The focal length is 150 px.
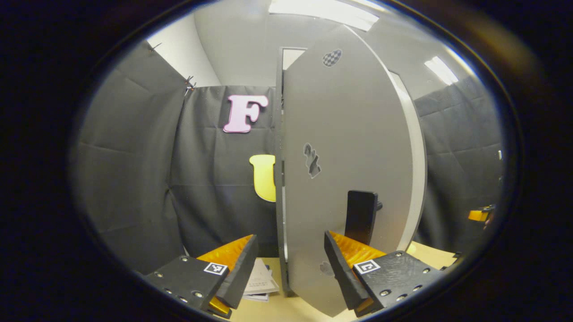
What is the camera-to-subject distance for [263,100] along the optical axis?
3.146 feet

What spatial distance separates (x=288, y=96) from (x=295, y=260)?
0.459 m

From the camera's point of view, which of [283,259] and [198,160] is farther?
[198,160]

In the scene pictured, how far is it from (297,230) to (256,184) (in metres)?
0.581

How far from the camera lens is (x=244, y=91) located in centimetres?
93.5

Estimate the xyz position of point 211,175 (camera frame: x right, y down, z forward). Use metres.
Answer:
(-0.443, 0.077, 0.755)

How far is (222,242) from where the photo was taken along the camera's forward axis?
68.3 cm

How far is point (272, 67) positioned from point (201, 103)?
1.805m

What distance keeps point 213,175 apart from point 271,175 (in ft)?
1.154

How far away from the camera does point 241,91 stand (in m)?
0.927

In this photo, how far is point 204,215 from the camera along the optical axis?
0.679 metres

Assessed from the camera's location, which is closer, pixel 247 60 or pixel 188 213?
pixel 188 213

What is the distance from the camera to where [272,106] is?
3.237ft

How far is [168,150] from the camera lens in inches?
25.18

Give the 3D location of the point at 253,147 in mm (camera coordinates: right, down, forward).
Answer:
(-212, -116, 883)

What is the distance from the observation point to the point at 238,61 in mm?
1663

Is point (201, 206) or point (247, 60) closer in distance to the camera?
point (201, 206)

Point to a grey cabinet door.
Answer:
[344,134]
